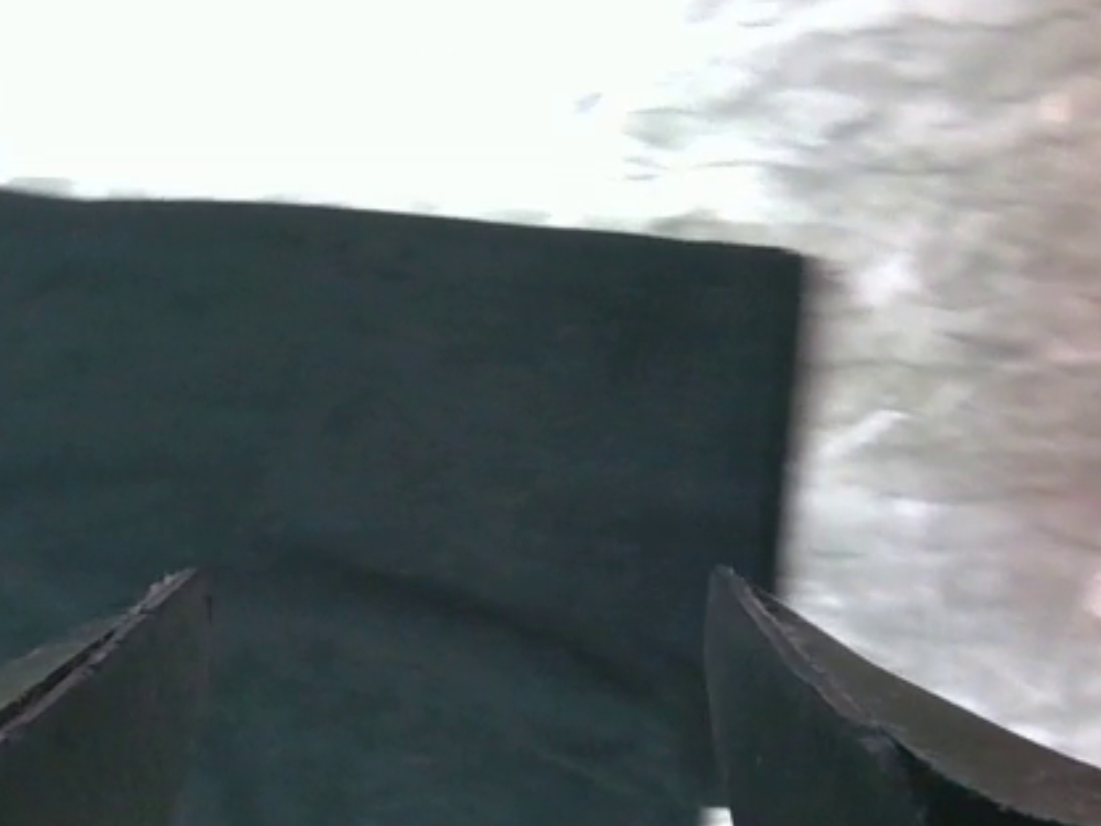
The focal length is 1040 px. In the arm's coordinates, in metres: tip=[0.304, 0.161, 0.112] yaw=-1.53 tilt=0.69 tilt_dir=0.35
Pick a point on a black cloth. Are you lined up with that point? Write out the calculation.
Black cloth: pixel (459, 459)
Going straight down, the gripper lands at: (575, 457)
Error right in the picture ~ -0.028 m
Error up in the picture ~ -0.002 m
Picture right, in the arm's axes = (cos(yaw), sin(yaw)) = (cos(-1.53), sin(-1.53)) = (0.041, -0.999)
Picture up, in the arm's axes = (-sin(yaw), cos(yaw)) = (0.999, 0.041)
Move = error right * picture right + error up * picture up = -0.028 * (0.041, -0.999) + (-0.002) * (0.999, 0.041) = (-0.003, 0.028) m
New position = tip + move = (0.304, 0.161) + (-0.003, 0.028) = (0.301, 0.189) m
Length of the move = sqrt((-0.003)**2 + 0.028**2) = 0.028 m
Lined up (within 0.02 m)? 0.028 >= 0.02, so no
